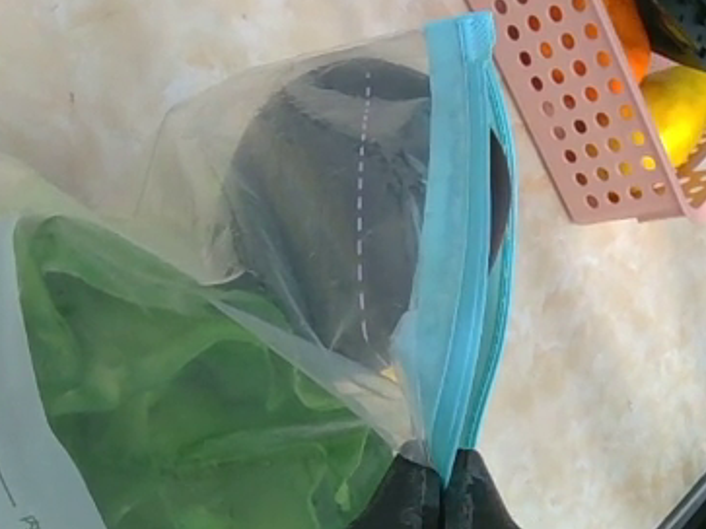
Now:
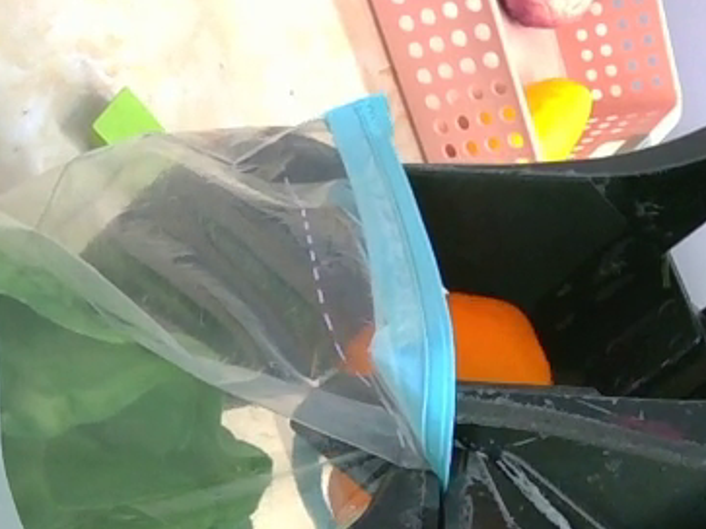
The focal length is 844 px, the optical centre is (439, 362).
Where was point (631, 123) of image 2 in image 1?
out of view
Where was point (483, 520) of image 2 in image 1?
on the gripper
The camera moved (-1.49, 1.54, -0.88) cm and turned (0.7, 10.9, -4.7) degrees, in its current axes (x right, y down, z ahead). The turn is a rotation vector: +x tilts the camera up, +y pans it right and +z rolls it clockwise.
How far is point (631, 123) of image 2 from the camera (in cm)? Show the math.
Same point in image 1: out of view, so can't triangulate
Depth ≈ 60.6 cm
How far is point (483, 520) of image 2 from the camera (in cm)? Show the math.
Same point in image 1: it moves with the camera, so can't triangulate
Depth ≈ 10.8 cm
